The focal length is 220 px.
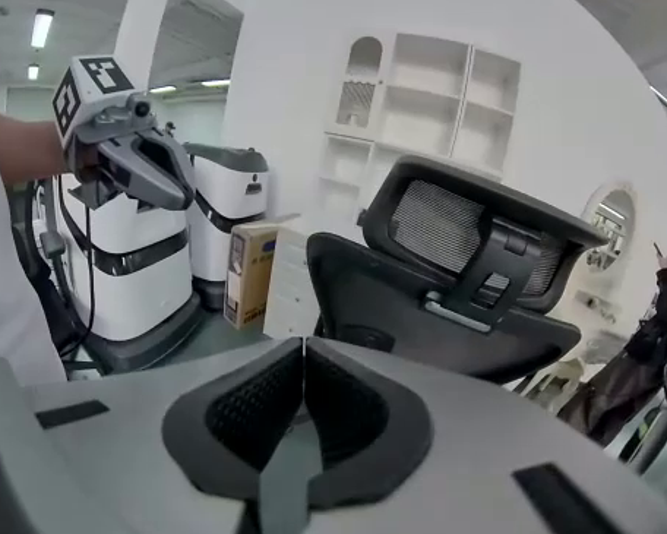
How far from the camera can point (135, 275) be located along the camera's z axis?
2.184 feet

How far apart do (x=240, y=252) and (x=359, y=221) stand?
68.8 centimetres

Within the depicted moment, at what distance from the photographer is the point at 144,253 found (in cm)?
68.6

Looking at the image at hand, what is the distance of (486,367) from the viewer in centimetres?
42.3

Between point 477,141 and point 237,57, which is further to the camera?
point 237,57

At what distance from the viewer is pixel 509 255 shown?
18.8 cm

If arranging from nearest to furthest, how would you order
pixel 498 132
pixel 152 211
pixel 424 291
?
1. pixel 424 291
2. pixel 152 211
3. pixel 498 132

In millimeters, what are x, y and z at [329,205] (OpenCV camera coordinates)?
(-19, -391, 1372)

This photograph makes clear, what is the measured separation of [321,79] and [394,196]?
4.576 feet

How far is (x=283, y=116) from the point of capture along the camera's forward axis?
1322 millimetres

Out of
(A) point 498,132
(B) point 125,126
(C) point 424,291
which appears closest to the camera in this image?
(B) point 125,126

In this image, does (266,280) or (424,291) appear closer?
(424,291)

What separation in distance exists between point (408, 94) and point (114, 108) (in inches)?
51.61

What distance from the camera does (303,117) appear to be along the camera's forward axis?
4.172 ft

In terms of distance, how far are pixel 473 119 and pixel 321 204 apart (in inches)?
40.58

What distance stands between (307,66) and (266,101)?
0.409m

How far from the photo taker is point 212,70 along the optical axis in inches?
102.52

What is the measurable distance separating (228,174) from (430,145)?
1164 millimetres

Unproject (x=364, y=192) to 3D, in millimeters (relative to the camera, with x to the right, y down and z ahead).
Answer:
(184, -416, 1201)

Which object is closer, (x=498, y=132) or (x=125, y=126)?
(x=125, y=126)

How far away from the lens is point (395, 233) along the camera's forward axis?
1.032 feet

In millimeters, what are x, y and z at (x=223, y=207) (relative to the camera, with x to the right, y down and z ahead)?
(-615, -327, 1105)

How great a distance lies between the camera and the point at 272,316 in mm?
1237
